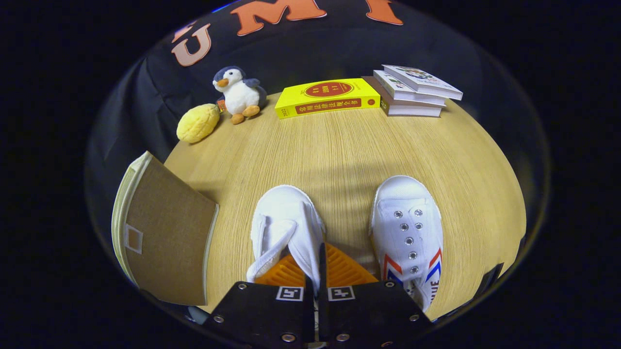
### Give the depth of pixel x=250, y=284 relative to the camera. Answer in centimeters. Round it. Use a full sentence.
From where the picture was taken, pixel x=250, y=284 is about 7 cm away.

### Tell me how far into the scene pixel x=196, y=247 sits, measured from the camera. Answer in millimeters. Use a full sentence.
The range from the camera to pixel x=196, y=247 is 181 mm.

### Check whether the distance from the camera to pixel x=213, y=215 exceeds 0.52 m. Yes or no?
no

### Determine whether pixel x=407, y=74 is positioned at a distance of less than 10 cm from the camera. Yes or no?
no

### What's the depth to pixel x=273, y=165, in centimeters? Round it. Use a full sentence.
Pixel x=273, y=165 has a depth from the camera of 29 cm.

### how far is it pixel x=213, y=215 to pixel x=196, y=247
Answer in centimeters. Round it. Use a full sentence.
A straight line from pixel x=213, y=215 to pixel x=196, y=247 would be 8 cm long.

